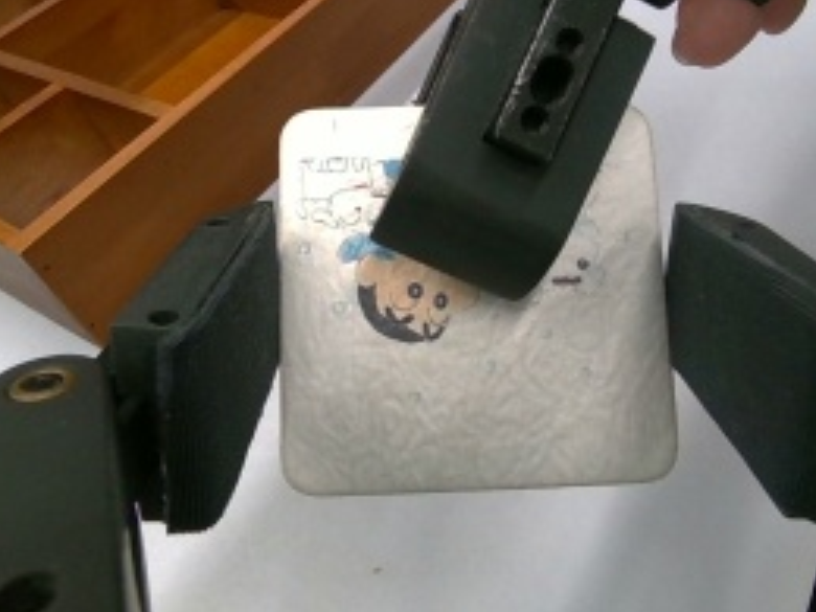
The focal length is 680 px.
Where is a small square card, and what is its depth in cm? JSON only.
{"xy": [459, 390], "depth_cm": 9.1}
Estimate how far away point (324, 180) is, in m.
0.097
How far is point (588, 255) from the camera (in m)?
0.095
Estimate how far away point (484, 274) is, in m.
0.092
